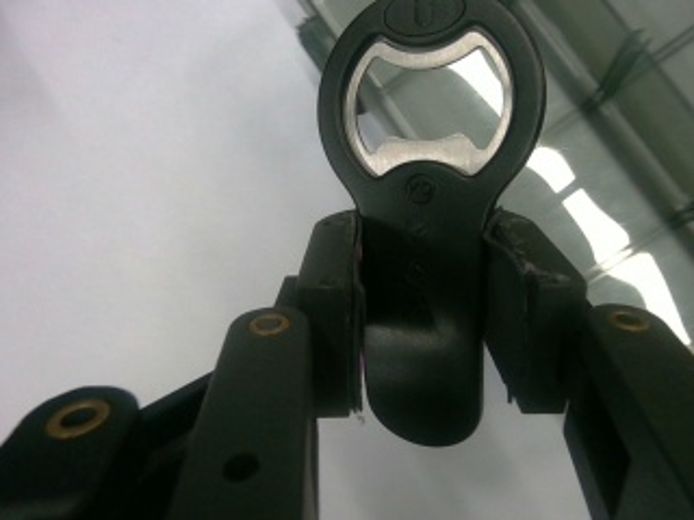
Point (79, 358) or point (597, 369): which one is nearer the camera?
A. point (79, 358) B. point (597, 369)
B. point (597, 369)
What is the distance between the camera and point (83, 72)?
A. 0.134m B. 0.219m C. 0.083m
B. 0.219m
camera to point (673, 304) distance pls
A. 0.088m B. 0.247m C. 0.147m
C. 0.147m
Which of point (5, 154) and point (512, 443) is at the front, depth-wise?
A. point (512, 443) B. point (5, 154)
A. point (512, 443)
